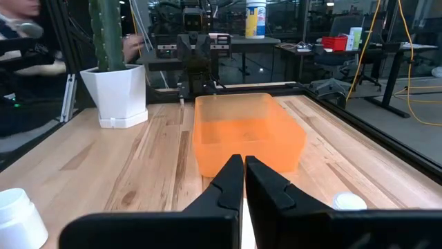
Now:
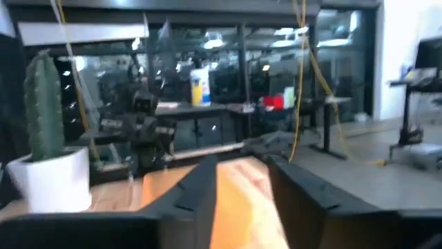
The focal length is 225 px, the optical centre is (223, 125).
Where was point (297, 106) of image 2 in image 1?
[361, 50]
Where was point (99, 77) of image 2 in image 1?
[151, 7]
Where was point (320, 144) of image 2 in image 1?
[379, 97]
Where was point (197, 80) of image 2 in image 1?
[253, 8]
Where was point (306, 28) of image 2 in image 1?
out of view
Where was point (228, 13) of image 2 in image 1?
out of view
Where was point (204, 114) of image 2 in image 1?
[256, 48]
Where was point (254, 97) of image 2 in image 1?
[311, 38]
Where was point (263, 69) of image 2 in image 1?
[327, 4]
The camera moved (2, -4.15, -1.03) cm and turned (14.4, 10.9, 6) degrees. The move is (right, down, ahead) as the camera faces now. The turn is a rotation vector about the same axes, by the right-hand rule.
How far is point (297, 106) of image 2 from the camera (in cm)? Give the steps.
Match in image 1: (361, 50)
Lens distortion: small
Without the rotation = (361, 50) rotated by (-14.4, -10.9, -6) degrees = (298, 103)
Shift in y = 103 - 106 = -3 px, too small to triangulate
Depth ~ 276.4 cm
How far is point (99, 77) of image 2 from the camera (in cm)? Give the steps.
Match in image 1: (151, 7)
Lens distortion: small
Without the rotation = (151, 7) rotated by (-14.4, -10.9, -6) degrees = (100, 75)
Shift in y = 75 - 77 = -2 px, too small to triangulate
Depth ~ 323.5 cm
